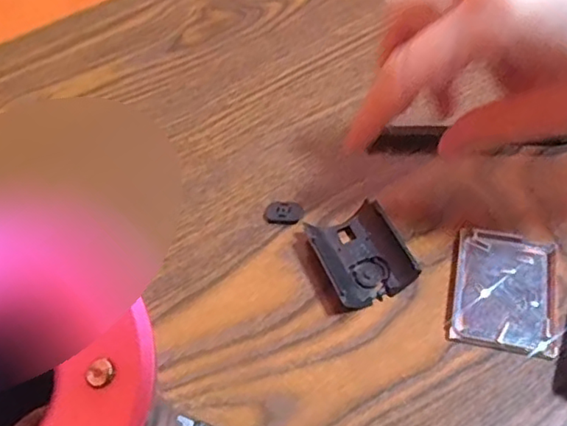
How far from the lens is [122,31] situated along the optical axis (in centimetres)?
35.8

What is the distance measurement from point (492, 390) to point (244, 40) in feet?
0.76

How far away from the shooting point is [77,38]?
35.6 cm

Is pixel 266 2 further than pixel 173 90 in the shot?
Yes

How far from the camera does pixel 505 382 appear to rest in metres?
0.21

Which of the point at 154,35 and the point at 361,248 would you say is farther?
the point at 154,35

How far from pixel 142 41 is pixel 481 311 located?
24.4 centimetres

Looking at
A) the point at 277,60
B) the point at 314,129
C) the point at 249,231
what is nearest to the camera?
the point at 249,231

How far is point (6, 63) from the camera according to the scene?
349 mm

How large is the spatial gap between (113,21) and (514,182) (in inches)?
10.05

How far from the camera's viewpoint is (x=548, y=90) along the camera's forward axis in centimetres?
19.0

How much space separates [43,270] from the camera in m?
0.13

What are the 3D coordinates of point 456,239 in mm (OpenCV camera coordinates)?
(73, 11, 249)

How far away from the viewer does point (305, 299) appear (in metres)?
0.24

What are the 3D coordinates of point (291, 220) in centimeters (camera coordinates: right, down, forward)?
(0.3, 0.3, 26.0)

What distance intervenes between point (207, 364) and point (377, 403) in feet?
0.21

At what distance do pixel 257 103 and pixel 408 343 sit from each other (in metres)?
0.15

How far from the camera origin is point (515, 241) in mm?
245

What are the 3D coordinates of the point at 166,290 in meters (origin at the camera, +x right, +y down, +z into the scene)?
(-0.049, 0.032, 0.246)

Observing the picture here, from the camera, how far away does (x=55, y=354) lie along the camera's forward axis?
0.415ft

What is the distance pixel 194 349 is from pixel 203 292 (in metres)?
0.03

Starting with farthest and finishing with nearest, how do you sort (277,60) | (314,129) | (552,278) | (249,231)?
(277,60) > (314,129) > (249,231) > (552,278)

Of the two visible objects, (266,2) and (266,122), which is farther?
(266,2)
